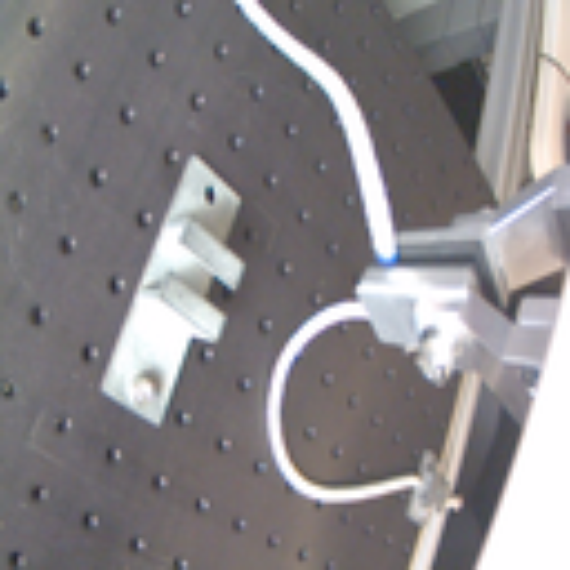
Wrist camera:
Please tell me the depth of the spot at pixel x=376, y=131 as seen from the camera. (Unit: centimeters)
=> I'd say 28.8 centimeters.
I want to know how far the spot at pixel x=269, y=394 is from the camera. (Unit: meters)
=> I'd estimate 0.243 meters.
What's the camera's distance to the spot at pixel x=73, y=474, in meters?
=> Roughly 0.183 meters.
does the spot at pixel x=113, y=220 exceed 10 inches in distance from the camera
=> no
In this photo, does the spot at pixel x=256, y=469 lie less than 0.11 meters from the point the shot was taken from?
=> no
